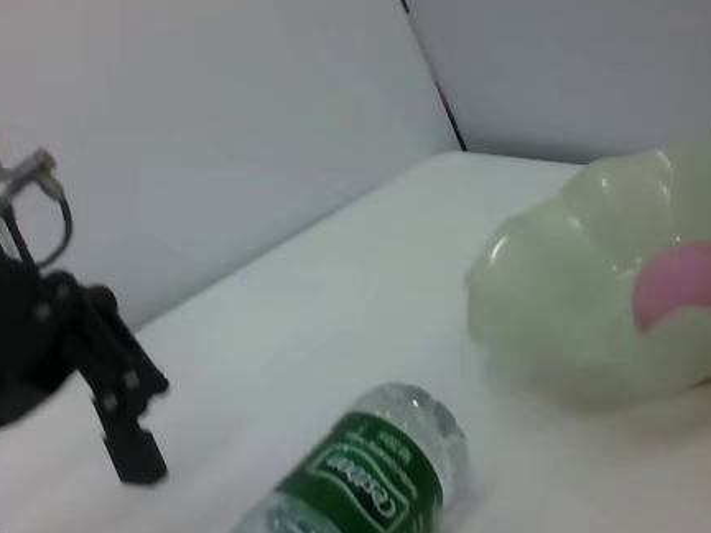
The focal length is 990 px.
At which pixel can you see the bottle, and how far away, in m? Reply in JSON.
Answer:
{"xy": [338, 512], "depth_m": 0.402}

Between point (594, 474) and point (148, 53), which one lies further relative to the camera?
point (148, 53)

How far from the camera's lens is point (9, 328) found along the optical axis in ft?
1.283

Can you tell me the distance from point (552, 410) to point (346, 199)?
0.477m

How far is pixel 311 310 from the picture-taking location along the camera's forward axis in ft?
2.460

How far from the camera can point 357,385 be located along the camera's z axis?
60.8cm

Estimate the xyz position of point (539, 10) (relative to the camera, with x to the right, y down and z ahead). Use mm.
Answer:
(135, -189, 734)

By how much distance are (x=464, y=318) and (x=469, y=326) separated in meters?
0.132

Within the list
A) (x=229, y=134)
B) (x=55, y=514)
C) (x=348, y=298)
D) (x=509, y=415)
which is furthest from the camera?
(x=229, y=134)

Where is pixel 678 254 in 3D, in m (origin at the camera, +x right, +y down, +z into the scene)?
(0.149, -0.006, 0.460)

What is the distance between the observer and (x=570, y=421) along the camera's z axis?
48.1 centimetres

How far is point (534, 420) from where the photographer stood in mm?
494

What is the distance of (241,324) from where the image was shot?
784 millimetres

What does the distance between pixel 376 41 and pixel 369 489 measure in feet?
1.930

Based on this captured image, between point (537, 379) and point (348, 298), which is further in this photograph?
point (348, 298)

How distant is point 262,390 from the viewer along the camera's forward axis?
2.173 ft

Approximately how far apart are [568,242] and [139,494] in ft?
0.971

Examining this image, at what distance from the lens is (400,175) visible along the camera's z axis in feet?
3.140
